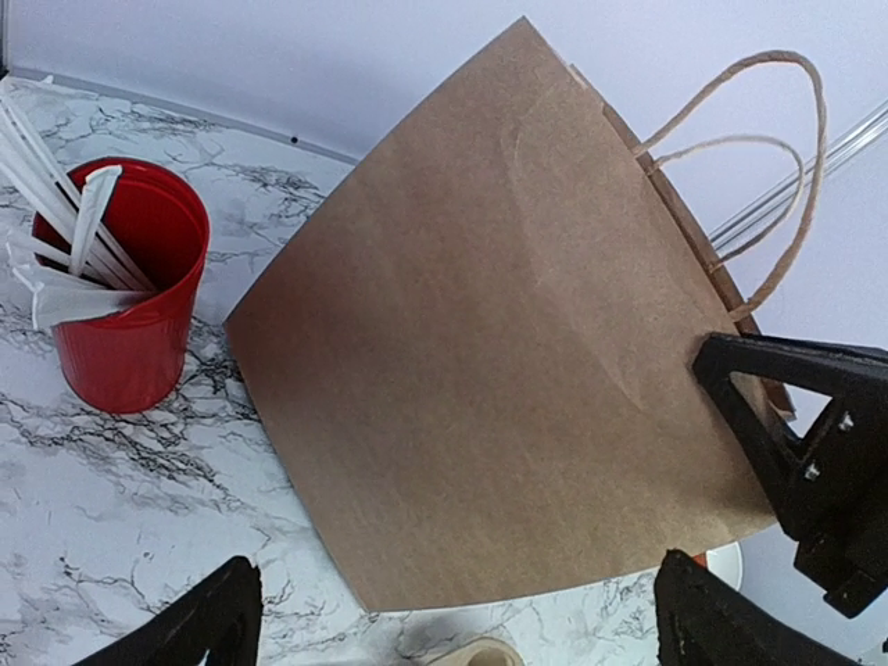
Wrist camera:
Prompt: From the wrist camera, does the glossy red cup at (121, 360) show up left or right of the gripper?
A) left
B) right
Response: A)

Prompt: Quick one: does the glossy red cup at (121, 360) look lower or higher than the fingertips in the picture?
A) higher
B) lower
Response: A)

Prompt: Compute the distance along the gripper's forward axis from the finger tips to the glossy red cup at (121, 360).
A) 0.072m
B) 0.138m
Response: B)

